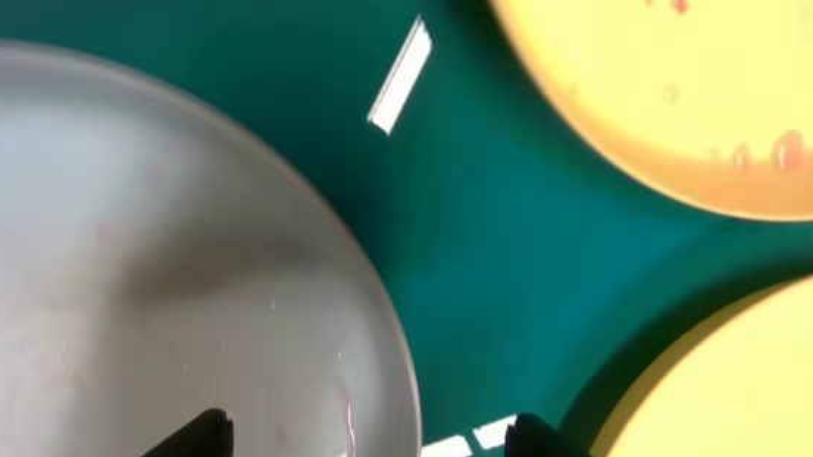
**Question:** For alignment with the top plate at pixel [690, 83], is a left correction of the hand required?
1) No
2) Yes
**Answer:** 1

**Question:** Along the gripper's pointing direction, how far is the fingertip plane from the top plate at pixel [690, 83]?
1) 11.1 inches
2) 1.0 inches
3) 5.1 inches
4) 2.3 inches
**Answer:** 4

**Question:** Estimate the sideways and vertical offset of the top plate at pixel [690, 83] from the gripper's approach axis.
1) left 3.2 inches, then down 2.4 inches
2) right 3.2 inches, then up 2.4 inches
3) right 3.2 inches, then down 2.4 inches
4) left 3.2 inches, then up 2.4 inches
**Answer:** 2

